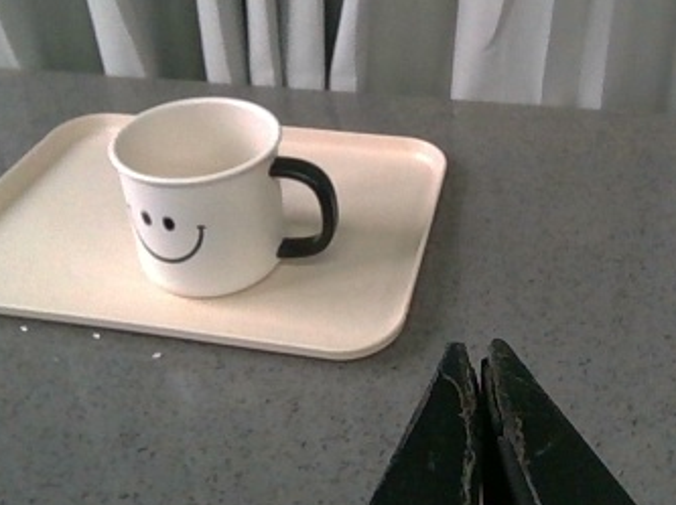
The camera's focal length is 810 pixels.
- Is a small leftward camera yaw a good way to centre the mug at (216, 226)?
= yes
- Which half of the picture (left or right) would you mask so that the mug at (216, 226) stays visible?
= right
